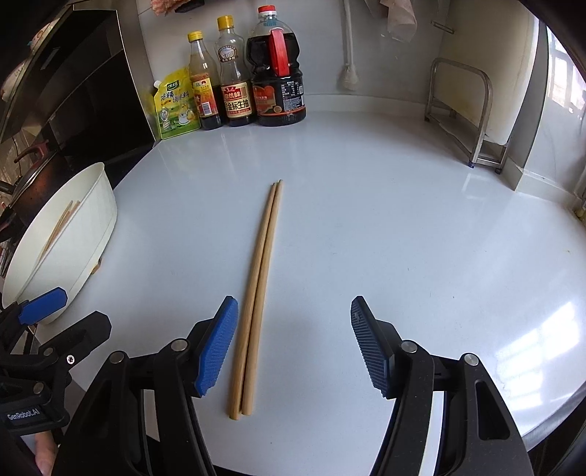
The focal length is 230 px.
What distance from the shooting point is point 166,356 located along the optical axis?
6.5cm

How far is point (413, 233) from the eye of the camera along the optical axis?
7.68 inches

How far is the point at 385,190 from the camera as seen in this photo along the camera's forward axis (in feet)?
0.778

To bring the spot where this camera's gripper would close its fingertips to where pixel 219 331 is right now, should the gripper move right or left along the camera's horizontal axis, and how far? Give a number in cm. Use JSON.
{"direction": "left", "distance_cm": 3.3}

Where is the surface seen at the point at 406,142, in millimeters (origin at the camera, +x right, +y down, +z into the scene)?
(189, -182, 316)

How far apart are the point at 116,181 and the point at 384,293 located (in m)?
0.537

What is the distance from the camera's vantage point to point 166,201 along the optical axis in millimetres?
271

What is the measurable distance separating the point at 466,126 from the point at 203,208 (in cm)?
53.6

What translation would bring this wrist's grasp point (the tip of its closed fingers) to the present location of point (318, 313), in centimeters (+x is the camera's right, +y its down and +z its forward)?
(1.6, 0.9, 2.9)

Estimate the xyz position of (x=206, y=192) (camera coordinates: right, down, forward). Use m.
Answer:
(-0.114, -0.075, 0.269)

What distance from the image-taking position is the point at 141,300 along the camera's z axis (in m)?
0.175

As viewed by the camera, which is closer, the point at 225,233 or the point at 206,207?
the point at 225,233

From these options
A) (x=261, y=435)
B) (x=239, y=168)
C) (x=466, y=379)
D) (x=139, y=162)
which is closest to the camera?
(x=466, y=379)

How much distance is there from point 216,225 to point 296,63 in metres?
0.345

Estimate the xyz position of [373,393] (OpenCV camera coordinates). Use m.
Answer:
(0.050, 0.092, 0.117)

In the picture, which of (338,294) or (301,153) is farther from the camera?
(301,153)

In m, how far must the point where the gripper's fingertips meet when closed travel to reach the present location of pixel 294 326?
0.030

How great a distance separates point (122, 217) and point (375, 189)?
35.6cm

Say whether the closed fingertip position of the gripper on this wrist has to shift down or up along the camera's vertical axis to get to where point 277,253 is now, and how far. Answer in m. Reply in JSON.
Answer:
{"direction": "up", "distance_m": 0.034}

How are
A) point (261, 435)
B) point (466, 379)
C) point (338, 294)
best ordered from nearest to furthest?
point (466, 379)
point (261, 435)
point (338, 294)

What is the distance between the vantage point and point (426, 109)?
0.373 metres

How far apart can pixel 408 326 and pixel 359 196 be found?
0.146 metres

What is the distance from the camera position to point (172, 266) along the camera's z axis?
0.197m

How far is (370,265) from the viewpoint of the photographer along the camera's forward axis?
179 mm

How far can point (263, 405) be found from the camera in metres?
0.119

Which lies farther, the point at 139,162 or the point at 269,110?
the point at 139,162
